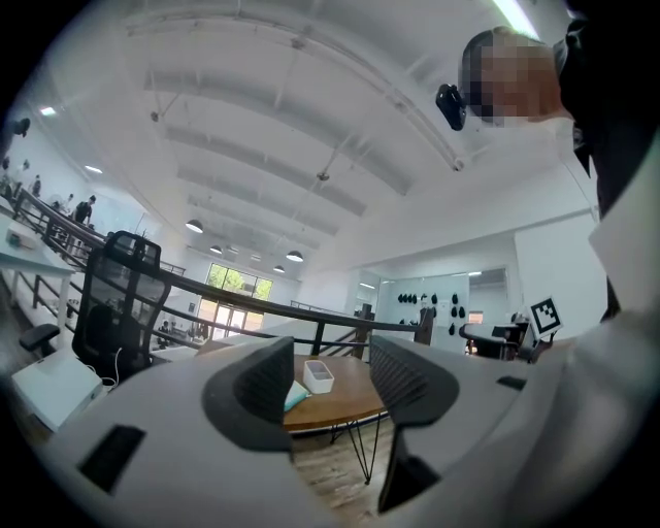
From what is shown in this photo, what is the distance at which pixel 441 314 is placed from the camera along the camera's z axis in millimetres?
3344

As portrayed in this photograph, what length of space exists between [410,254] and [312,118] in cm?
283.6

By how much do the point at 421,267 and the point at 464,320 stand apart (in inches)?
70.31

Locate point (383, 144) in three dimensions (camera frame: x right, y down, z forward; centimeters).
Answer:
(89.5, -200.4, 222.2)

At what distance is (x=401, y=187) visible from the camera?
2.929 m

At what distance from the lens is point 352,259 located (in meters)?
4.084

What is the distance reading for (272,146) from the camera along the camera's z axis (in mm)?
2674

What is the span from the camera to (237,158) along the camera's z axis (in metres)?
2.808

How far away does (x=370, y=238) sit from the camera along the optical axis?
11.998ft

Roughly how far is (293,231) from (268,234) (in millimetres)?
1041

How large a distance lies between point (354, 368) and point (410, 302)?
4121 mm

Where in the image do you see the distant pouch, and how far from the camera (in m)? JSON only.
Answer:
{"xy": [297, 395], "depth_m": 0.425}

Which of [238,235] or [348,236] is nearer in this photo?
[348,236]

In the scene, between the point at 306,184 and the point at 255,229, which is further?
the point at 255,229

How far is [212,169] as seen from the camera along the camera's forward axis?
3249 mm

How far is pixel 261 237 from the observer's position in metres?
5.915

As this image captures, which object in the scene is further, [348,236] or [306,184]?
[348,236]

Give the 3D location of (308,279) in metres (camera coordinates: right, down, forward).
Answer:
(-0.957, 0.808, 6.653)
